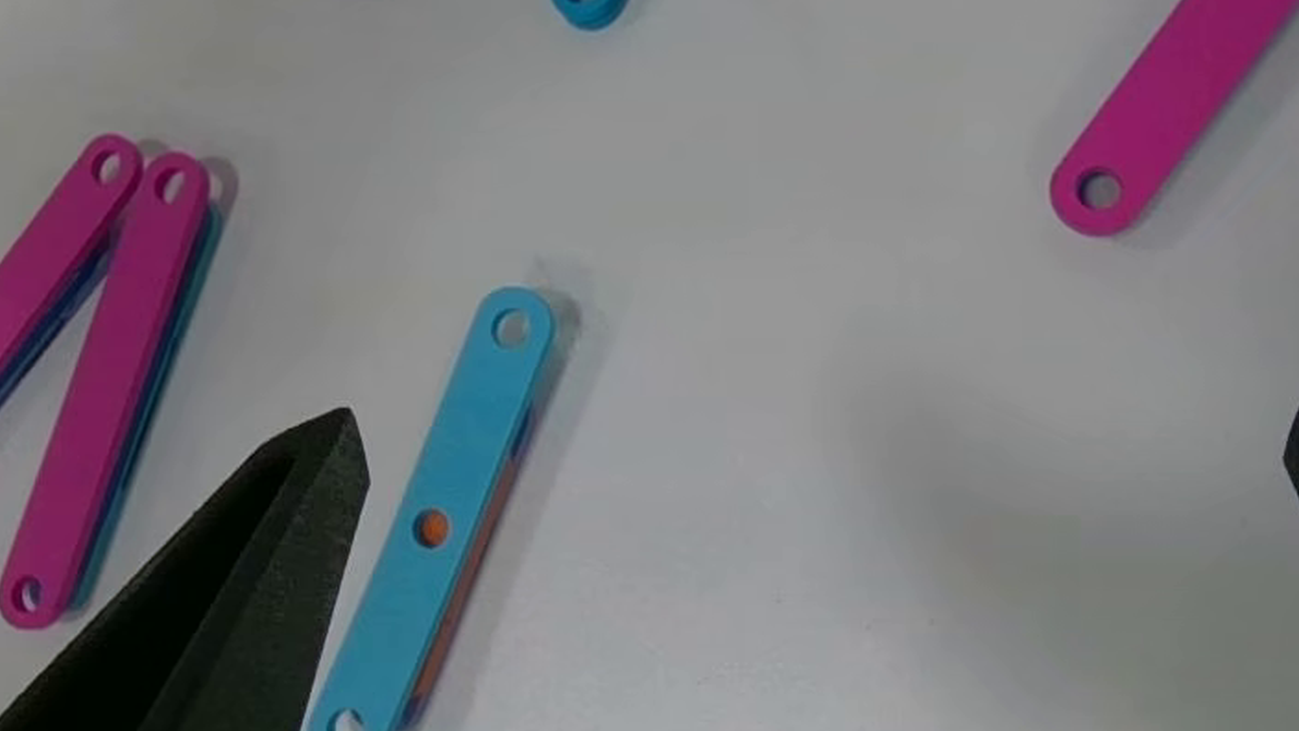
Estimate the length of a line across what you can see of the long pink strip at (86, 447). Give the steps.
Physical size ≈ 12.9 cm
Edge pixels: (25, 627), (186, 155)
Size in the image = sqrt((186 - 25)^2 + (627 - 155)^2) = 499 px
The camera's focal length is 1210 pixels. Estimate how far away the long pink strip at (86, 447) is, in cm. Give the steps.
Depth = focal length * physical size / size in the image = 1210 * 12.9 / 499 = 31.3 cm
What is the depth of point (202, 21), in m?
0.330
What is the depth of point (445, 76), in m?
0.308
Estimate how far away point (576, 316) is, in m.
0.289
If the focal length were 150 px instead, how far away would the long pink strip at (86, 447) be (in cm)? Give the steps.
Depth = focal length * physical size / size in the image = 150 * 12.9 / 499 = 3.9 cm
